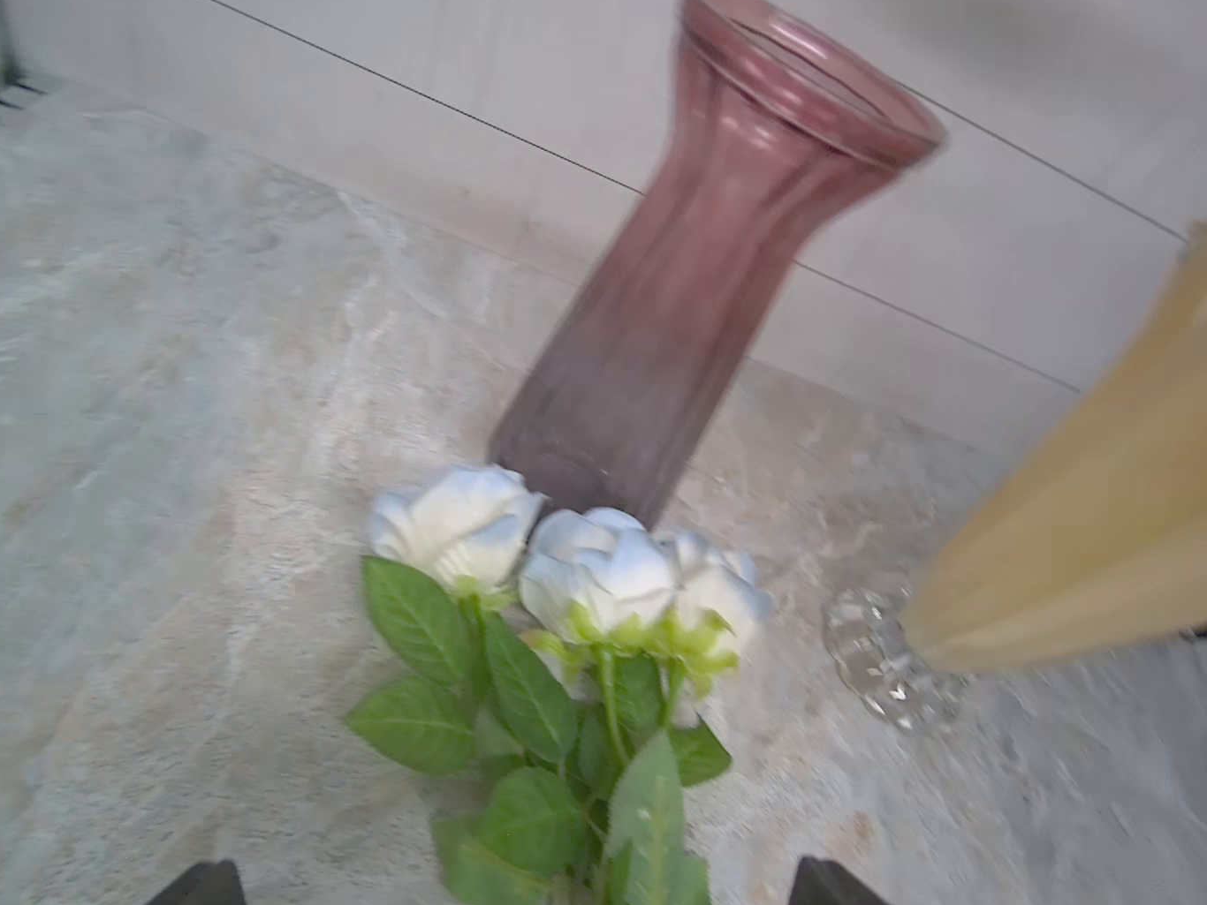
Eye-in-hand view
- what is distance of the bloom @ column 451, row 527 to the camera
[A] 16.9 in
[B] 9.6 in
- B
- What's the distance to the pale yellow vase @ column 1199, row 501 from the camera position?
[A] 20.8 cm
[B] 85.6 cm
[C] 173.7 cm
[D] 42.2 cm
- A
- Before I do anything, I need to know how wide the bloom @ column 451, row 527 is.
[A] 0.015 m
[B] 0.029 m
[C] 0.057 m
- C
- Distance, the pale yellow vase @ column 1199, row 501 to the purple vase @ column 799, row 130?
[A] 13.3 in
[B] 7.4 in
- B
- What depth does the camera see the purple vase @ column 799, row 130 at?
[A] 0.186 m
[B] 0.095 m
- A
